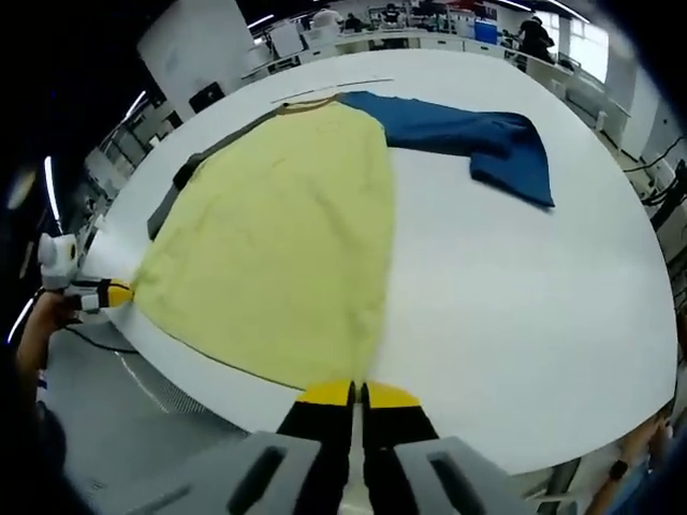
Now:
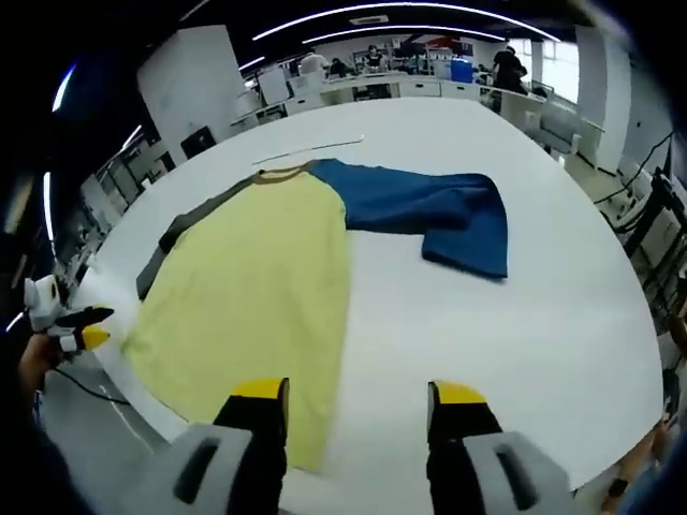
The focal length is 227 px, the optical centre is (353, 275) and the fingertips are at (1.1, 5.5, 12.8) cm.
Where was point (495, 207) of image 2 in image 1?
[535, 144]
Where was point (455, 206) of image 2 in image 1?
[498, 136]
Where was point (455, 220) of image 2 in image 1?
[499, 149]
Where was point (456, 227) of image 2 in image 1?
[500, 156]
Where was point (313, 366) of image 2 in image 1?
[357, 276]
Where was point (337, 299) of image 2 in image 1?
[384, 208]
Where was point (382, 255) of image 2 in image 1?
[429, 171]
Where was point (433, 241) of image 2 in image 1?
[480, 163]
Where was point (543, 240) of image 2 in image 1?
[580, 184]
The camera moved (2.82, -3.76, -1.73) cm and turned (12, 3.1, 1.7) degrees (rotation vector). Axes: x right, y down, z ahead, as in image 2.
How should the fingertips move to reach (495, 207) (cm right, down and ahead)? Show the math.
Same point in image 1: (535, 144)
Lens distortion: too large to triangulate
Depth by eye ≈ 21.8 cm
Right of the camera ≈ 16.5 cm
Down from the camera ≈ -8.0 cm
From the fingertips = (right, down, depth) - fingertips = (16.5, -8.0, 21.8) - (1.1, 5.5, 12.8) = (15.4, -13.5, 9.0) cm
Is that point where the fingertips would close? no
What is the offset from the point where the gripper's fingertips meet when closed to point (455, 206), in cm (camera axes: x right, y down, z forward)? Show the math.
Same point in image 1: (498, 136)
Lens distortion: too large to triangulate
Depth by eye ≈ 22.3 cm
Right of the camera ≈ 11.2 cm
Down from the camera ≈ -7.6 cm
From the fingertips = (right, down, depth) - fingertips = (11.2, -7.6, 22.3) - (1.1, 5.5, 12.8) = (10.1, -13.1, 9.5) cm
Is that point where the fingertips would close? no
